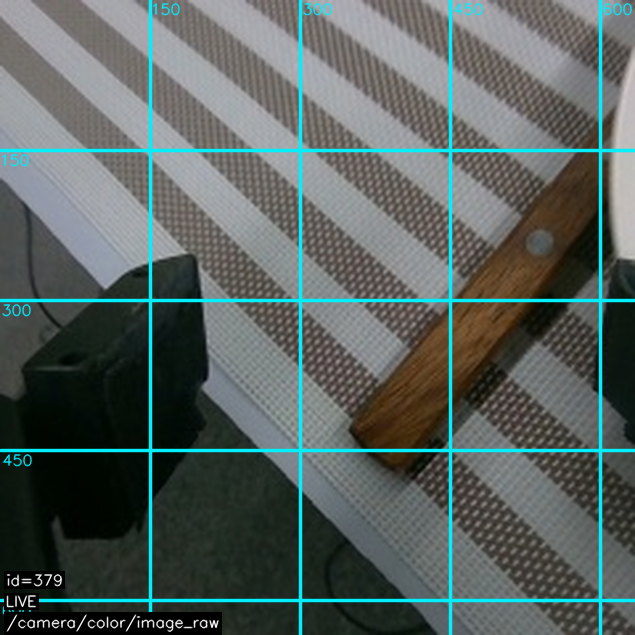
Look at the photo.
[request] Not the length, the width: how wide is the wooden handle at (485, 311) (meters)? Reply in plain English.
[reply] To fit around the wooden handle at (485, 311), the fingers should spread 0.015 m.
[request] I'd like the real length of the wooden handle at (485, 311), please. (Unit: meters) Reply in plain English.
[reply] Judging from the image, the wooden handle at (485, 311) is about 0.093 m long.
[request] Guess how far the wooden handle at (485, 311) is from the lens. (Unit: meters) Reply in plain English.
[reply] The camera is separated from the wooden handle at (485, 311) by 0.137 m.
